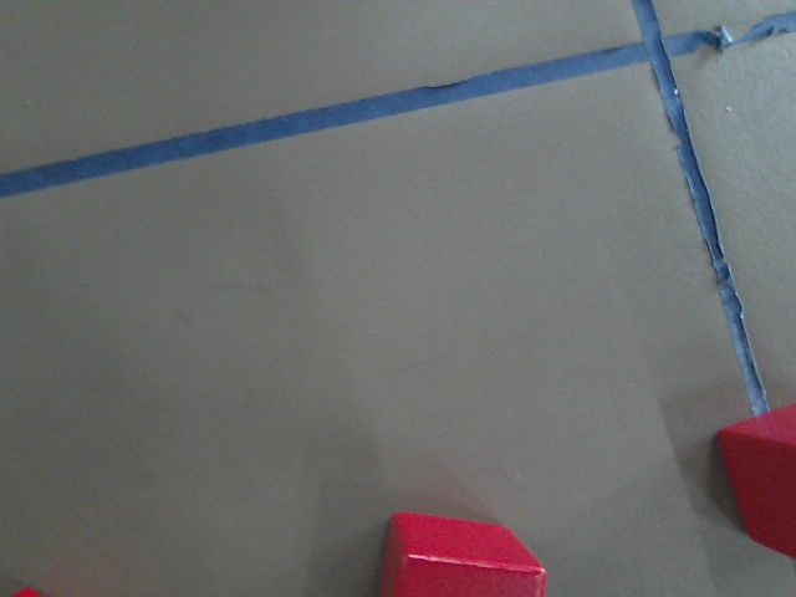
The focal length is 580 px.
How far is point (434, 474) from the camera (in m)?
0.24
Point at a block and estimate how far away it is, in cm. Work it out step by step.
Position in the image: (759, 447)
Opposite edges: (757, 417), (757, 540)
Span in pixels = 540 - 417 = 123 px
Actual span ≈ 5.2 cm
Depth = focal length * actual span / span in pixels = 580 * 5.2 / 123 = 24.5 cm
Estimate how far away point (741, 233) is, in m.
0.27
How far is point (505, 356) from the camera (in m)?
0.25
